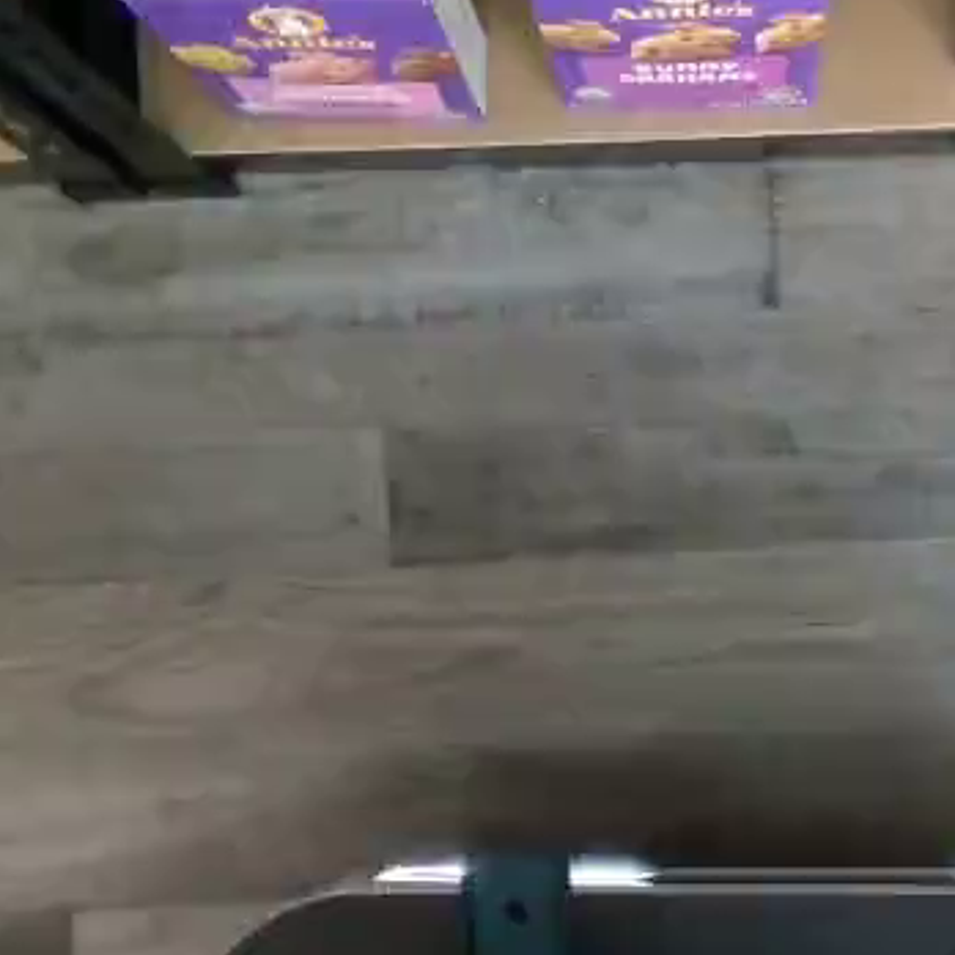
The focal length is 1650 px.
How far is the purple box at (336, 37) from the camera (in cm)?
84.0
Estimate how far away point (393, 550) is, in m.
0.994
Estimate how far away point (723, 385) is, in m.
0.990
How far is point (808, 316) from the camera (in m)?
0.989
